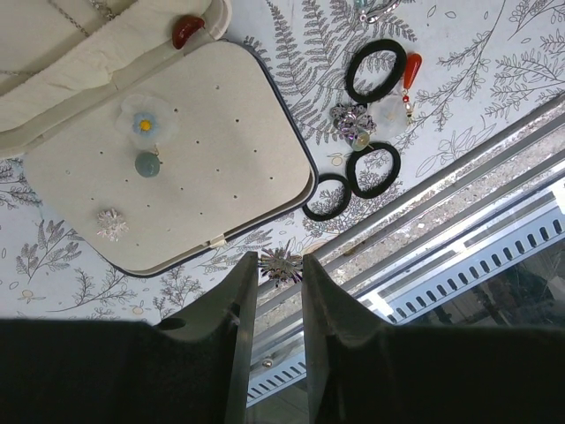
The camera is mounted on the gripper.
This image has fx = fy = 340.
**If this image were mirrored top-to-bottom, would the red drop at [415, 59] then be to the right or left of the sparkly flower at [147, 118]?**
Right.

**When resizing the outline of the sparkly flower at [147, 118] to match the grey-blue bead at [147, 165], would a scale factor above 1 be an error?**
Yes.

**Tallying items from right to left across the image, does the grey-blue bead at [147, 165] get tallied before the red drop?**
No.

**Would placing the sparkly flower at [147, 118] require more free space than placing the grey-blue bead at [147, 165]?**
Yes.

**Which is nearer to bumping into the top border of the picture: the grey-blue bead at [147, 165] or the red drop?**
The red drop.

